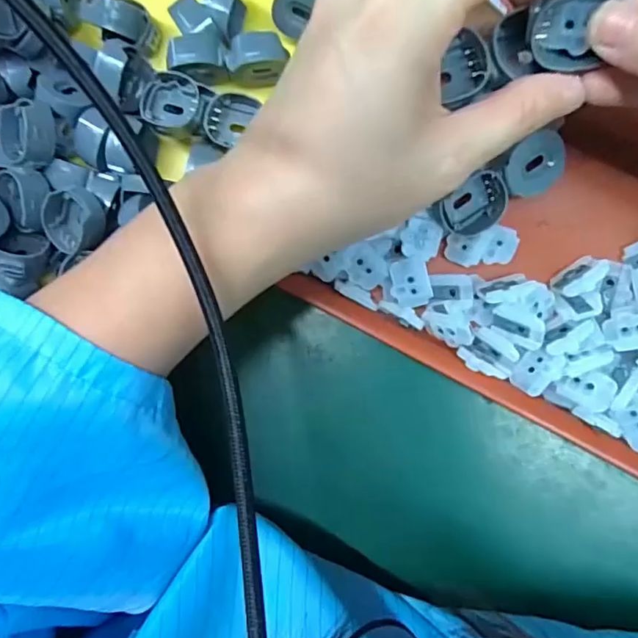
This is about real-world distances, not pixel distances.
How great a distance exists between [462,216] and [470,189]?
0.45 inches

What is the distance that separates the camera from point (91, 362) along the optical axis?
17.1 cm

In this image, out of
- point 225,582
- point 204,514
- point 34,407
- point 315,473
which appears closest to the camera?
point 34,407

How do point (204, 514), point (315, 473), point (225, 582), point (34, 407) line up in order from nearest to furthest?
point (34, 407)
point (225, 582)
point (204, 514)
point (315, 473)

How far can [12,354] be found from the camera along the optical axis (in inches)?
6.66

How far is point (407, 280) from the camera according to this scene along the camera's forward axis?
0.234m

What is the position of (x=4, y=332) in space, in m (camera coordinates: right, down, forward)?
(-0.106, 0.004, 0.174)

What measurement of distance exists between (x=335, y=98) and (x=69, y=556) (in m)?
0.172

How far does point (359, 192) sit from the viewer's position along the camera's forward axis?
0.160 meters

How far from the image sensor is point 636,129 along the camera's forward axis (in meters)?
0.231

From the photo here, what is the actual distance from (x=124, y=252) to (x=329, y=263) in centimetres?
8.9

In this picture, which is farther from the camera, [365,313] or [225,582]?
[365,313]

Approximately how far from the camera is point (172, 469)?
0.202 meters

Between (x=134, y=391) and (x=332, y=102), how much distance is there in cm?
11.3

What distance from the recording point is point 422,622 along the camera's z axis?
20.6cm

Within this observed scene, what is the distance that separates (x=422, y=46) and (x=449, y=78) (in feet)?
0.154

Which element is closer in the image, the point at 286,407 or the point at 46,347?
the point at 46,347

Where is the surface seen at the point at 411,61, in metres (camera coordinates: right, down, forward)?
(0.025, -0.069, 0.144)

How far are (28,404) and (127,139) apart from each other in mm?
90

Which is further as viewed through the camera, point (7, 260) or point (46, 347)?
point (7, 260)

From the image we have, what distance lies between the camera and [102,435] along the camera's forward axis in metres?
0.178

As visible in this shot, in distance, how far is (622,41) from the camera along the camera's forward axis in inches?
6.25

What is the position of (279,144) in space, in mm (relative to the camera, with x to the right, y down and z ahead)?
(-12, -54, 163)
